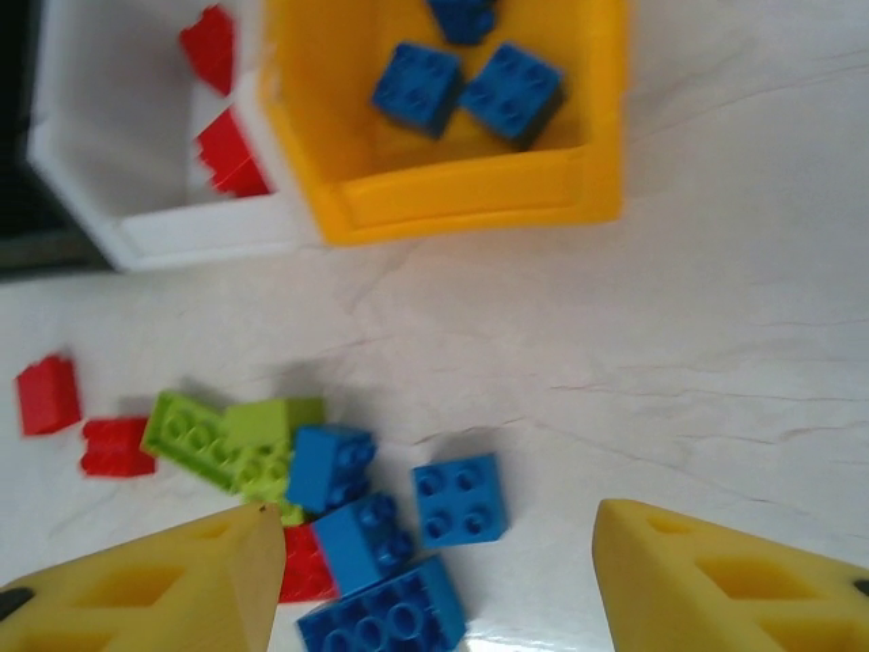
Q: Give the two-axis move, ignoring depth, that centers the gripper on the orange bin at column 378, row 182. A rough figure will do.
A: 2 centimetres left, 3 centimetres up
Q: Distance the end effector must still advance to come level with the green brick at column 266, row 421? A rough figure will do.
A: 12 centimetres
Q: How far must the end effector move forward until its tips are level with the blue brick at column 459, row 501? A rough figure will do.
A: 9 centimetres
Q: Forward gap along the gripper's axis between gripper tips and the orange bin? A rough figure will do.
A: 14 centimetres
Q: Tell me which way, left or right, the TCP should go for the green brick at column 266, row 421.
A: left
